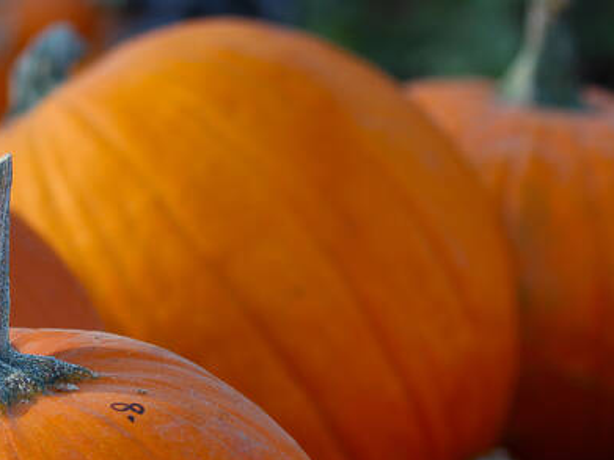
Question: How far is it from the point at (x=300, y=186) over to the pumpkin at (x=283, y=245)? I need it in millimeters. Roughly is fine.
Answer: 34

Question: What's the range from the camera to the pumpkin at (x=283, y=245)? I need it in millimeters. Roughly is fine.
Answer: 910

Question: What distance separates the point at (x=346, y=134) from the camera? I need it in millimeters. Roughly is fine.
Answer: 942

Question: Checking: how far is the point at (x=300, y=186) from my camera right now? I need it in millimeters. Roughly is fine.
Answer: 922

Question: depth from camera for the point at (x=186, y=295)
I need it in millimeters. Roughly is fine.
Answer: 906

Question: distance the point at (x=186, y=295) and the point at (x=115, y=135)
I need it in millimeters. Roughly is fine.
Answer: 97

